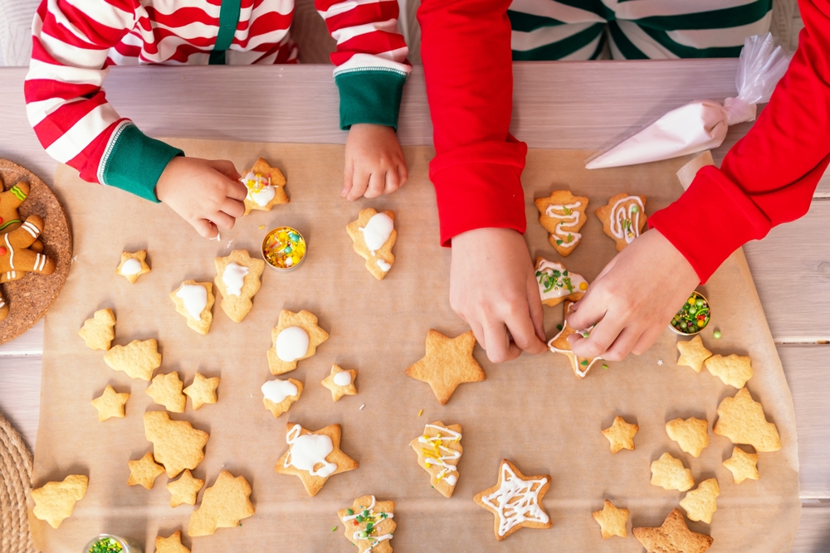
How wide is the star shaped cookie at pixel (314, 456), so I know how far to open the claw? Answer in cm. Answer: 6.3 cm.
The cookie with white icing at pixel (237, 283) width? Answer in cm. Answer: 4.2 cm.
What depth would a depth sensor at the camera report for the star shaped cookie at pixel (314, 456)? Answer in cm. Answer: 56.4 cm.
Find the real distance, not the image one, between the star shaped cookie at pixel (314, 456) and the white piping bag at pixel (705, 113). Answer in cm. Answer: 45.4 cm.
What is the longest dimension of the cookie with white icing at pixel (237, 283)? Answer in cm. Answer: 6.5 cm.
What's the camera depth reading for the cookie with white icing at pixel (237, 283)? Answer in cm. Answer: 59.6 cm.
